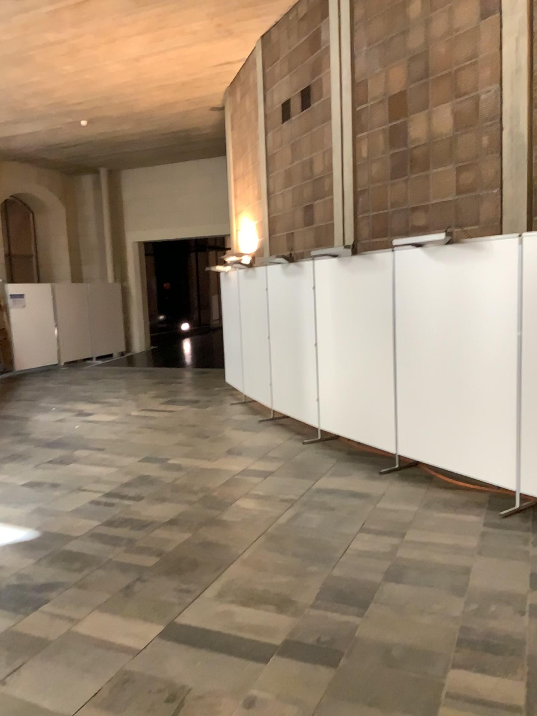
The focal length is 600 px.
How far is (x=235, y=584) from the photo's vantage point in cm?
335

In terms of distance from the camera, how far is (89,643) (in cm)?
286

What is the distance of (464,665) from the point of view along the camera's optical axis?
257cm

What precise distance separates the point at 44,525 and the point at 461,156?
4.27 m

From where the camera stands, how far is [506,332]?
4.20 metres

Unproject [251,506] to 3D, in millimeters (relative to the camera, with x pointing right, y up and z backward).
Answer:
(-117, -1173, -4477)

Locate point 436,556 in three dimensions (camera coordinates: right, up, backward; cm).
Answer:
(101, -124, -357)

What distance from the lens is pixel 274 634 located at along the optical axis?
2871 mm

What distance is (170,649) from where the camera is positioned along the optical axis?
9.17ft

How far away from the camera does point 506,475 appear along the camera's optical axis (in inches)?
170

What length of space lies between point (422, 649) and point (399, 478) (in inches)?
92.1

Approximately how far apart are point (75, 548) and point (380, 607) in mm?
2000

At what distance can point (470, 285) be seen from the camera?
4477 millimetres

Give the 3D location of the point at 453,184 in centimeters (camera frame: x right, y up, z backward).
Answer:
(153, 136, -489)

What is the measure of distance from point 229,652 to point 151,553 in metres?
1.15

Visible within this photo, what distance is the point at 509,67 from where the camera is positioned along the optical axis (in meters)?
4.28

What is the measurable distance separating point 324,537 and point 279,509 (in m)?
0.57
